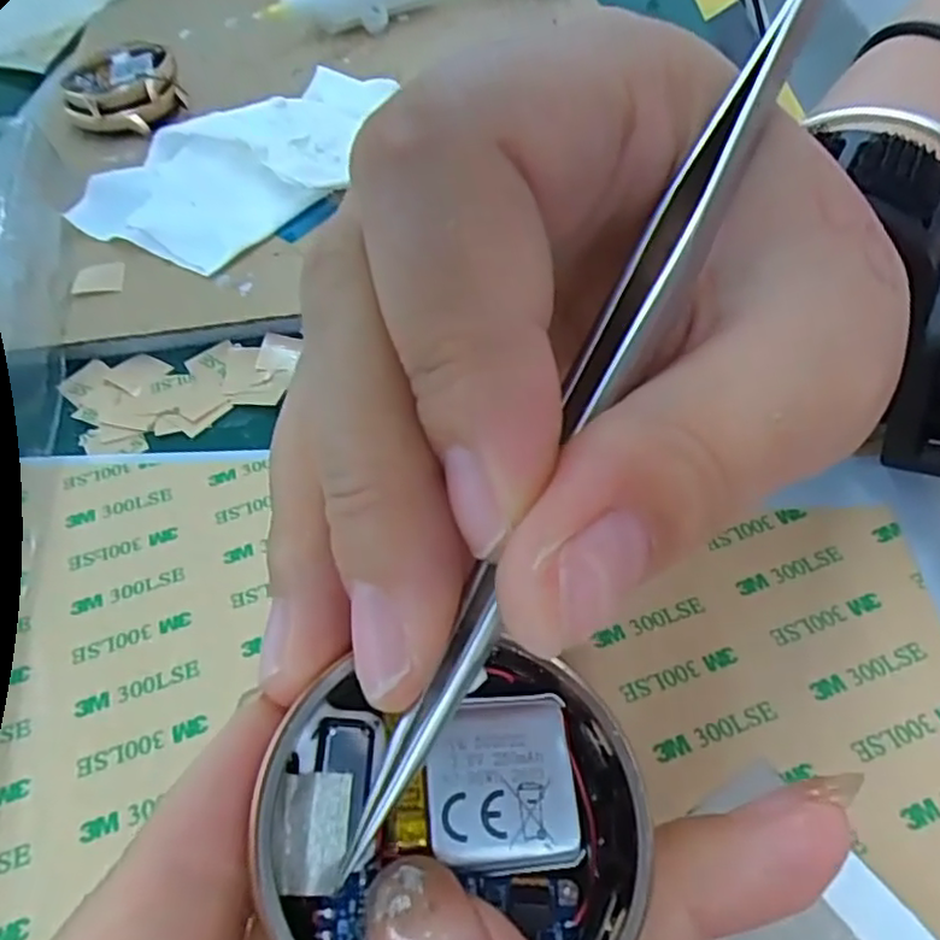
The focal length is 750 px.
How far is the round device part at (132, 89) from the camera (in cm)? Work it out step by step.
Endpoints: (61, 95), (187, 96)
Actual size ≈ 5.1 cm
Apparent size = sqrt((187 - 61)^2 + (96 - 95)^2) = 126 px
Distance = focal length * actual size / apparent size = 750 * 5.1 / 126 = 30.4 cm
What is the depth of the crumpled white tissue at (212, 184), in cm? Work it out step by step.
Endpoints: (139, 246), (390, 78)
Actual size ≈ 10.8 cm
Apparent size = sqrt((390 - 139)^2 + (246 - 78)^2) = 302 px
Distance = focal length * actual size / apparent size = 750 * 10.8 / 302 = 26.8 cm
